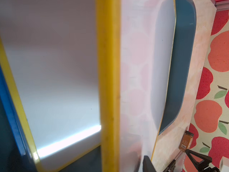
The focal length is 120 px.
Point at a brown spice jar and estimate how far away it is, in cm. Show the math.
Position in the image: (186, 141)
Endpoints: (182, 151), (190, 132)
Size in the image = √((190 - 182)² + (151 - 132)²) = 21 px
Real size ≈ 10.7 cm
Distance from the camera = focal length × real size / size in the image = 120 × 10.7 / 21 = 61.1 cm
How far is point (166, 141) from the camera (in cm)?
50.3
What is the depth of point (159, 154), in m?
0.485
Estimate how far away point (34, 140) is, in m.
0.136
